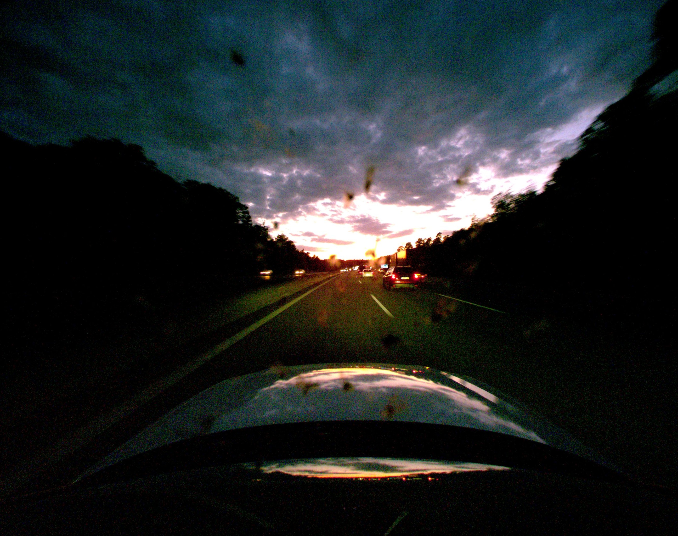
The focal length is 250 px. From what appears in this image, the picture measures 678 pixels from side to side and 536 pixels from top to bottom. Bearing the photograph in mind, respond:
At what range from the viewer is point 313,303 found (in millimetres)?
11245

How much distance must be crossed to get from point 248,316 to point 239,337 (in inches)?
105

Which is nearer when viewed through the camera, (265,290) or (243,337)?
(243,337)

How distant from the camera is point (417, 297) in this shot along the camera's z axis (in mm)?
12929

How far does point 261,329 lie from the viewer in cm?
650

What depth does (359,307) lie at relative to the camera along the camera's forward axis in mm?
9947

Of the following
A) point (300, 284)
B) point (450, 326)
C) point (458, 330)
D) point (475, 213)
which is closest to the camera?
point (458, 330)

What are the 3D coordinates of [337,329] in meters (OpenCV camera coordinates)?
(-0.17, 1.57, 6.39)

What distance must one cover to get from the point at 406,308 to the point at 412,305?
2.40 ft

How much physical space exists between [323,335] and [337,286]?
15.8 metres

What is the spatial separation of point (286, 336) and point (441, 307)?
6.40 meters

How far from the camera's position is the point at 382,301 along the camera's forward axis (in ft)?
37.8

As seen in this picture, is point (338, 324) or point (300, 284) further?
point (300, 284)

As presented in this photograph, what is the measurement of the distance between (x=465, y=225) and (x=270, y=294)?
235 ft

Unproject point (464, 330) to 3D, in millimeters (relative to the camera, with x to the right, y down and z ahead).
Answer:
(2869, 1518, 6048)

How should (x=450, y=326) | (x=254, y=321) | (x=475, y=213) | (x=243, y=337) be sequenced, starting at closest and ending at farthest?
(x=243, y=337) → (x=450, y=326) → (x=254, y=321) → (x=475, y=213)

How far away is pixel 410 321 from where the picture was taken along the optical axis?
7.20m

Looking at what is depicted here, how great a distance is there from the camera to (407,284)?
14799mm

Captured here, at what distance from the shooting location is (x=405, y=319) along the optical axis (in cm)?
765

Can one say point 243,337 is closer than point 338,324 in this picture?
Yes

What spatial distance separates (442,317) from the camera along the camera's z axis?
779 cm

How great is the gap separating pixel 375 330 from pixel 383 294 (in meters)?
8.54

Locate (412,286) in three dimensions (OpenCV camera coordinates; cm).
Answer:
(402, 116, 1476)
